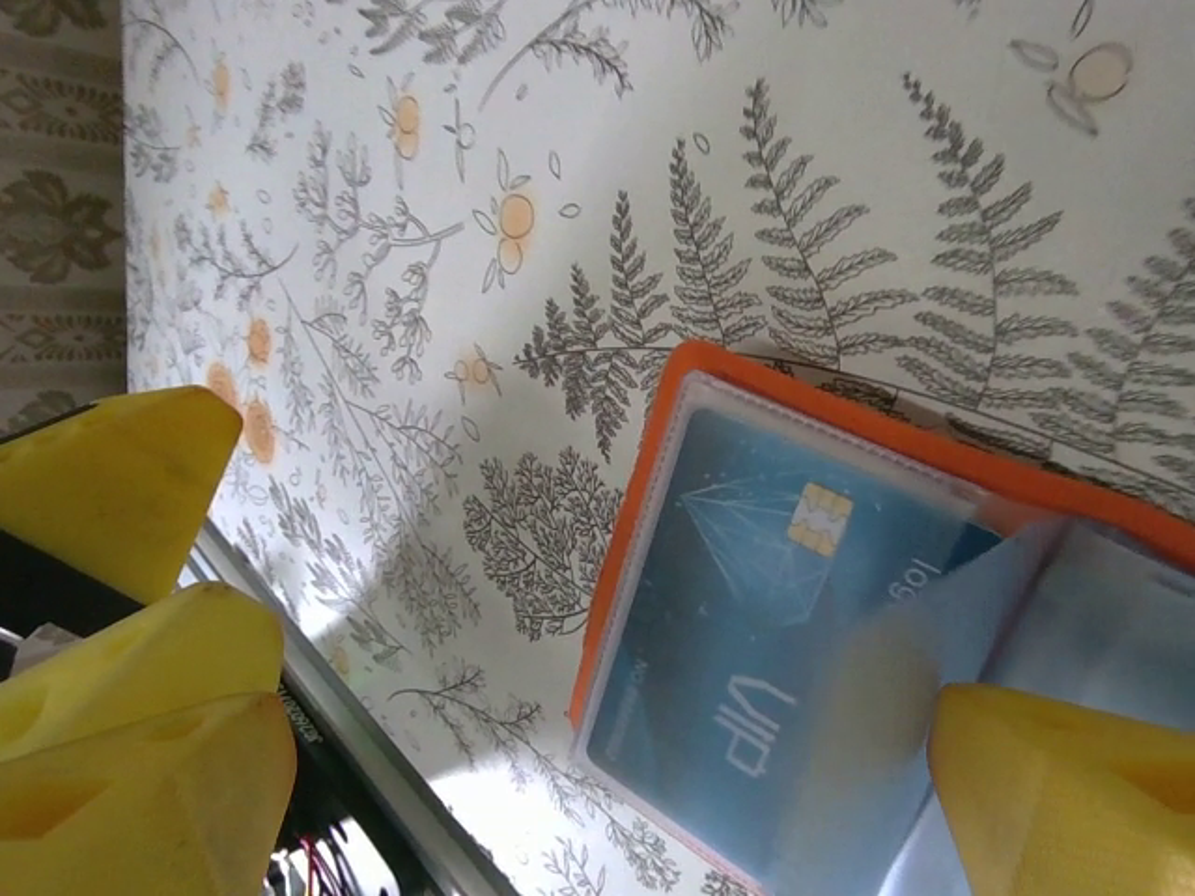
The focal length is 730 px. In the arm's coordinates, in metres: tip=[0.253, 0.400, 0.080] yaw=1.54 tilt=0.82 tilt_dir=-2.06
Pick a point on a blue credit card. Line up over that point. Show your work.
Blue credit card: pixel (781, 542)
Spot straight below the gripper: (793, 630)
Gap right in the image ≈ -0.001 m
Gap up in the image ≈ 0.016 m
Image right, in the arm's axes = (cos(yaw), sin(yaw)) = (cos(1.54), sin(1.54)) = (0.031, 1.000)
Image up, in the arm's axes = (-sin(yaw), cos(yaw)) = (-1.000, 0.031)
Move = gap right * image right + gap up * image up = -0.001 * (0.031, 1.000) + 0.016 * (-1.000, 0.031) = (-0.016, -0.001) m
New position = tip + move = (0.253, 0.400) + (-0.016, -0.001) = (0.237, 0.399) m
Distance to move = sqrt((-0.016)^2 + (-0.001)^2) = 0.016 m
Lined up before the move (within 0.02 m)? 0.016 < 0.02, so yes
